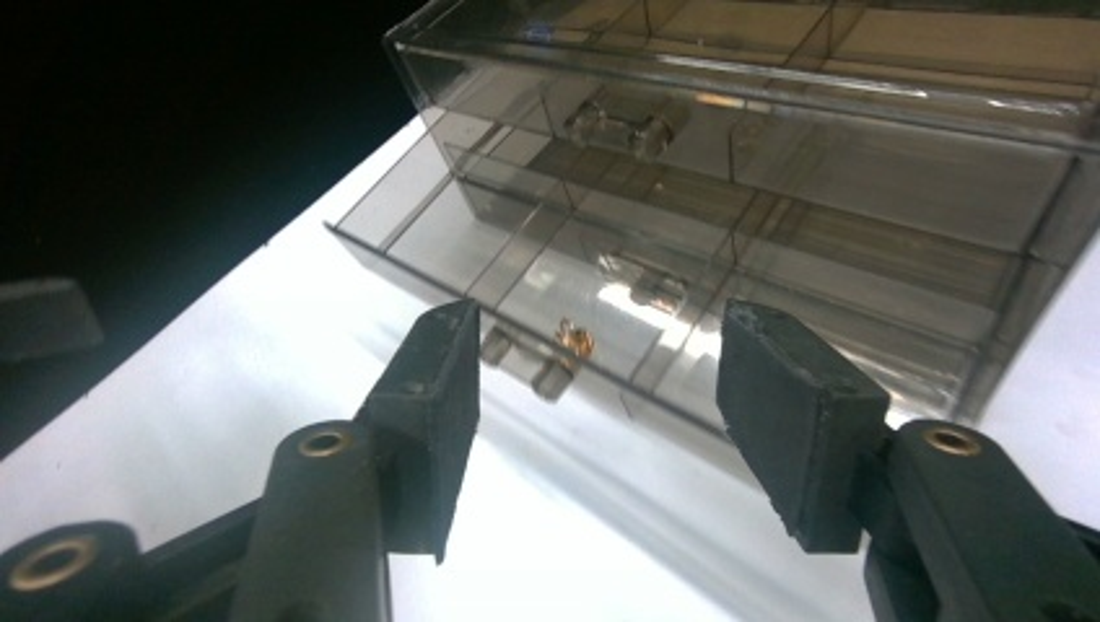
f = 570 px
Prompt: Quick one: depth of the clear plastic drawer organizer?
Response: About 13.0 centimetres.

